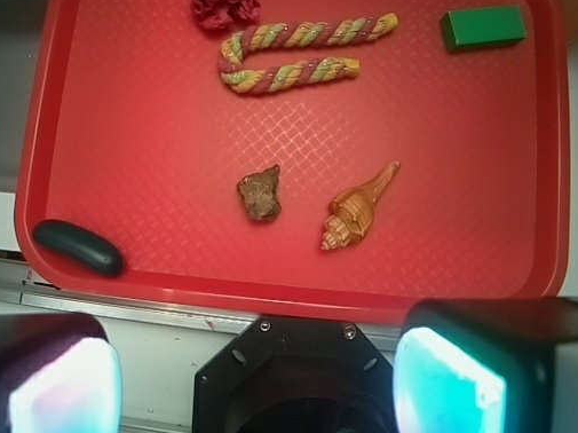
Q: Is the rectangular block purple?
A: No, it's green.
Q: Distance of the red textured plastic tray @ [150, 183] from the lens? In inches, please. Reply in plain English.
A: The red textured plastic tray @ [150, 183] lies at roughly 10.8 inches from the camera.
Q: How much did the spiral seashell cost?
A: I can't tell the seashell's price from a photo.
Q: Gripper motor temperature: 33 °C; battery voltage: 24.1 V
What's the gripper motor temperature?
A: 33 °C
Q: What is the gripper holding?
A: The gripper isn't holding anything.
